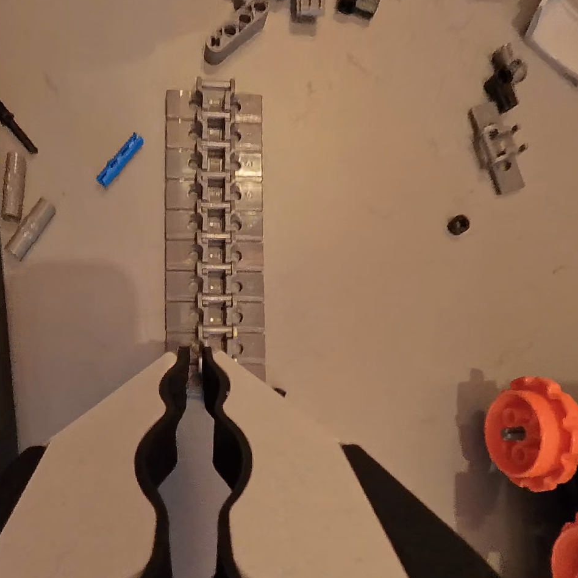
<question>From the camera's point of view, is the spot at pixel x=211, y=567 or the spot at pixel x=527, y=224 farther away?</question>
<answer>the spot at pixel x=527, y=224</answer>
<question>For this image, determine the depth of the spot at pixel x=85, y=132. Answer in inches.</question>
<answer>about 7.9 inches</answer>
<question>Estimate the camera's range to the spot at pixel x=352, y=398. Answer in inches.</question>
<answer>about 7.8 inches</answer>
<question>please estimate depth for the spot at pixel x=157, y=171
Answer in inches.</question>
<answer>about 8.0 inches</answer>
<question>For this image, determine the depth of the spot at pixel x=179, y=163. Answer in inches.</question>
<answer>about 8.1 inches</answer>
